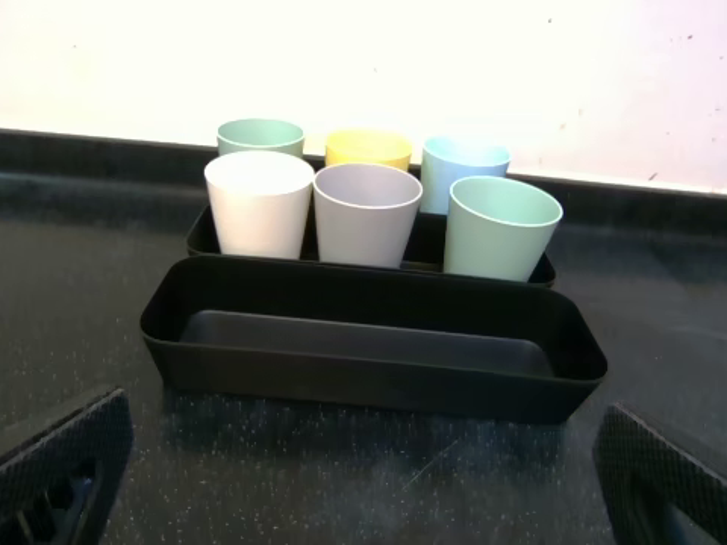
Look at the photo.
**Question:** How big is the black tray seen at (273, 327) along its longest side?
A) 7.0 cm
B) 13.5 cm
C) 50.9 cm
D) 26.2 cm
**Answer:** D) 26.2 cm

**Question:** I need to know which is nearer the camera, the yellow cup or the black tray seen at (273, 327).
A) the yellow cup
B) the black tray
**Answer:** B) the black tray

